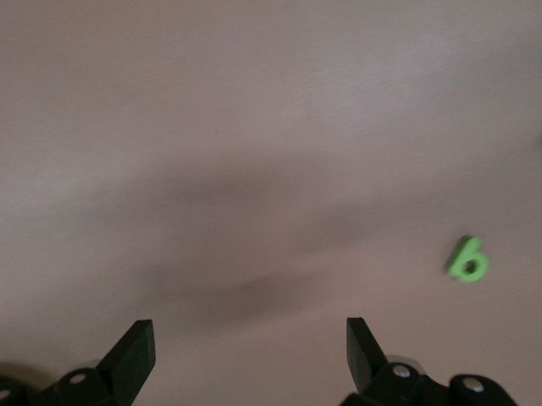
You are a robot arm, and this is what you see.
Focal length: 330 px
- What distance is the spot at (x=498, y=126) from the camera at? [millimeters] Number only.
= 233
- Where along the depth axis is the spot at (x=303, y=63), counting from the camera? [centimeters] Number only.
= 22.7
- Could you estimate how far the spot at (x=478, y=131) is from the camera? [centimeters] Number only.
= 23.4
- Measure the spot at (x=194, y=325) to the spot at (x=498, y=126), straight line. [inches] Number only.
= 10.9
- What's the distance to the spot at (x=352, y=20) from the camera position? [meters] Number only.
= 0.221
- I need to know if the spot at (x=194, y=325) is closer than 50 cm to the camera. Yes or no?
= yes
